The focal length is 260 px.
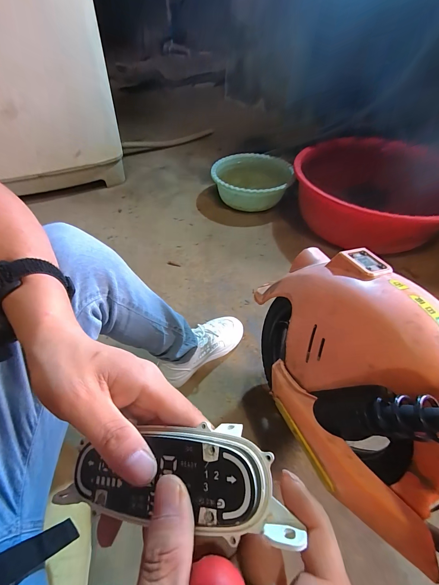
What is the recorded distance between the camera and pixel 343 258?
0.42 m

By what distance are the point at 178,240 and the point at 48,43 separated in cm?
82.0

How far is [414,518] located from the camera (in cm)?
28.1

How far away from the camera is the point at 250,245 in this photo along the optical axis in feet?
3.71

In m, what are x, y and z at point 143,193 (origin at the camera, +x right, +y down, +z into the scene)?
(-0.428, -0.526, 1.464)

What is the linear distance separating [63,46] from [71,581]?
154.5cm

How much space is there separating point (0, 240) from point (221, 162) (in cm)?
138.6

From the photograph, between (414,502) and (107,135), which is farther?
(107,135)

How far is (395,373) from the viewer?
31.9 centimetres

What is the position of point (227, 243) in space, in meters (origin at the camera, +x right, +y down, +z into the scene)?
(0.027, -0.196, 1.141)

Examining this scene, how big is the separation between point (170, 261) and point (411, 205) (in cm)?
100.6

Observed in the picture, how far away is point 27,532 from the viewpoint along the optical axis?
26.8 cm

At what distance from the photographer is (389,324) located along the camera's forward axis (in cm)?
33.8

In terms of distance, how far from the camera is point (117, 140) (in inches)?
50.73

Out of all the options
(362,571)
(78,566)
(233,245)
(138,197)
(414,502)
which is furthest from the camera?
(138,197)

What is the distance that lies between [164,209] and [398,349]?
1.24 metres

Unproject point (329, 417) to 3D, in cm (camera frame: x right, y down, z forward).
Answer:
(15.9, 18.6, 37.1)

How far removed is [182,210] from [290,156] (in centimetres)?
84.7

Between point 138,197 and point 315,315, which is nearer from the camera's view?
point 315,315

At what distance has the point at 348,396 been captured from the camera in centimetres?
35.8

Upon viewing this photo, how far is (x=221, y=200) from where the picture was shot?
4.458 feet

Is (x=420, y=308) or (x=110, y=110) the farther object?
(x=110, y=110)

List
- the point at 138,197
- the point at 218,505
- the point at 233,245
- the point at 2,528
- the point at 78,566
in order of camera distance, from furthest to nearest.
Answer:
the point at 138,197 > the point at 233,245 > the point at 78,566 > the point at 2,528 > the point at 218,505
